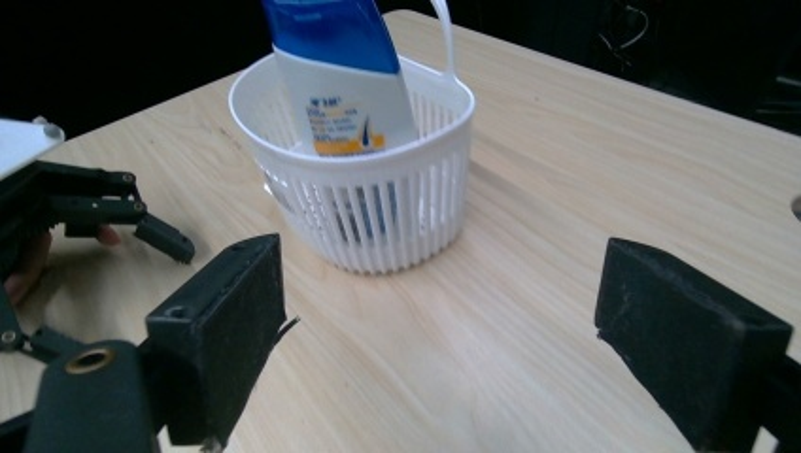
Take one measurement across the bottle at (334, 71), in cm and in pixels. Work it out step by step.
Real span ≈ 5.0 cm
Endpoints: (285, 84), (395, 57)
Span in the image = √((395 - 285)² + (84 - 57)²) = 113 px
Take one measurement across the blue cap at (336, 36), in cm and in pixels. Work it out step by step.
Real span ≈ 4.9 cm
Endpoints: (272, 36), (390, 36)
Span in the image = 390 - 272 = 118 px
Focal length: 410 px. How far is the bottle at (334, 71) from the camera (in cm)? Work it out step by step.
Depth = focal length · real span / span in the image = 410 · 5.0 / 113 = 18.1 cm
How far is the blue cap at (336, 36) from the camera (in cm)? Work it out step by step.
Depth = focal length · real span / span in the image = 410 · 4.9 / 118 = 17.0 cm
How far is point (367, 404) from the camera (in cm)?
21.7
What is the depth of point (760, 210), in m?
0.28
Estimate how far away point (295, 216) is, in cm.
25.2
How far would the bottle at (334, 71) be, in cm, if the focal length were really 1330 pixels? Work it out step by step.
Depth = focal length · real span / span in the image = 1330 · 5.0 / 113 = 58.8 cm
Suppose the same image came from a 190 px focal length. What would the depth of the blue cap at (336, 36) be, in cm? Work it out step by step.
Depth = focal length · real span / span in the image = 190 · 4.9 / 118 = 7.9 cm
